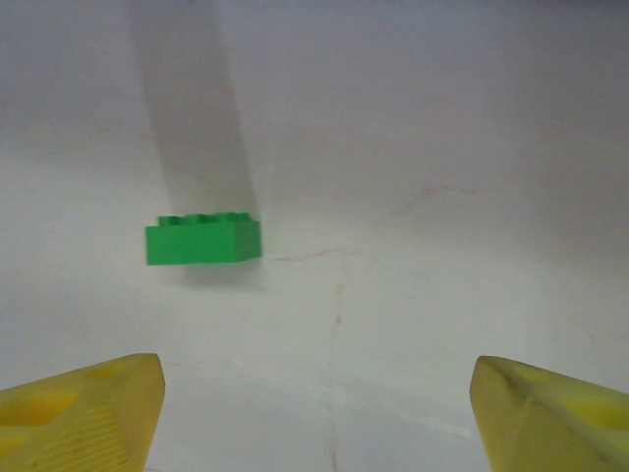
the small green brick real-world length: 5cm
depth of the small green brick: 18cm
